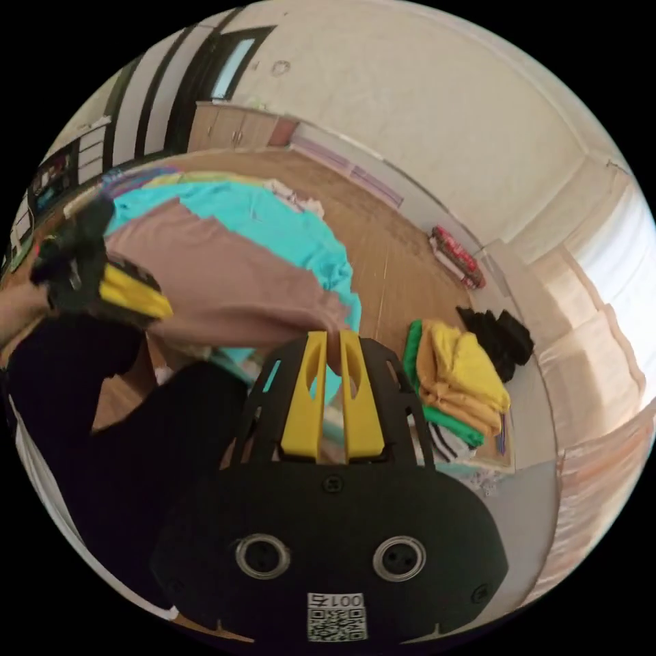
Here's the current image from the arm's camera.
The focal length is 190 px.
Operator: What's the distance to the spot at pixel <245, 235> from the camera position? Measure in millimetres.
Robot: 405
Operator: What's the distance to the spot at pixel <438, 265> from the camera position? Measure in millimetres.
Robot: 1230
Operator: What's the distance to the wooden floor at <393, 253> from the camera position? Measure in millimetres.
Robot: 887
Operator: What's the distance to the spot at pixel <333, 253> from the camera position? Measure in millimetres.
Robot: 526
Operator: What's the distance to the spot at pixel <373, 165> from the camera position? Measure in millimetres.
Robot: 1365
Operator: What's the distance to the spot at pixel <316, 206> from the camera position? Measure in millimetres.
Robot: 646
